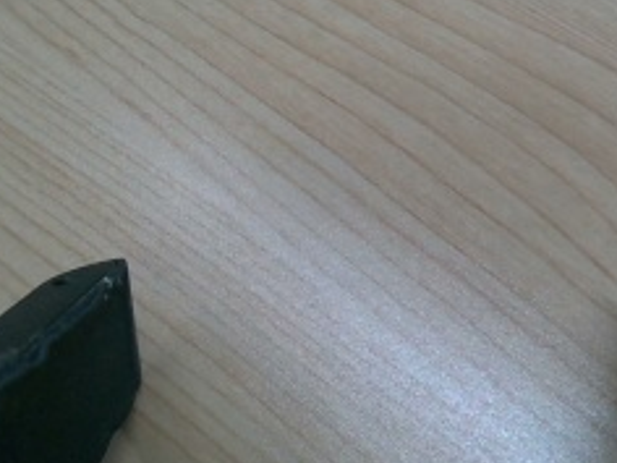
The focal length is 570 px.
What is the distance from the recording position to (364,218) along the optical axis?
11.3 centimetres

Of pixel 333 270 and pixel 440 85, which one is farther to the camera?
pixel 440 85

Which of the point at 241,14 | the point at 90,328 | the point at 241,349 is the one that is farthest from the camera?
the point at 241,14

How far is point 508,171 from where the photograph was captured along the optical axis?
0.380 ft

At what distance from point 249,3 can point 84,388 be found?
10.6cm

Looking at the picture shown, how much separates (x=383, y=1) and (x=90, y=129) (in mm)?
76

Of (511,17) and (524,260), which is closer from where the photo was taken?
(524,260)

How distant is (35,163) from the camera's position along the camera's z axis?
0.125 m

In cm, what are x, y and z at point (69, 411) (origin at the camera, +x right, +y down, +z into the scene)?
(-2.9, 2.2, 7.1)

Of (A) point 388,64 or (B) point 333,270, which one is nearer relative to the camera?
(B) point 333,270

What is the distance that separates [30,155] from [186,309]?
5.2cm

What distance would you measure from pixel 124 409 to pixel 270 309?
0.029 metres

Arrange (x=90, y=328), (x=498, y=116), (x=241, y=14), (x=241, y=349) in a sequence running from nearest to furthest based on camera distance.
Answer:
(x=90, y=328) < (x=241, y=349) < (x=498, y=116) < (x=241, y=14)

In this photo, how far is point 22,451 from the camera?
0.205ft

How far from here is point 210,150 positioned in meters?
0.123

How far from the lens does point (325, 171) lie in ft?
0.390

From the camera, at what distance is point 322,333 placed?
0.102 metres

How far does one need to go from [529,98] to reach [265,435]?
91mm

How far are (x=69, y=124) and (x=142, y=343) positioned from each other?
0.056 meters

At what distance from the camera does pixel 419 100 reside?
0.415 ft

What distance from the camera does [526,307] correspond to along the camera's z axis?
0.101 meters

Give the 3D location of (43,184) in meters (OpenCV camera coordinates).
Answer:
(-0.055, -0.010, 0.122)

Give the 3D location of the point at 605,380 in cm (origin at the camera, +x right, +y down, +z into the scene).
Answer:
(5.1, 2.6, 9.4)
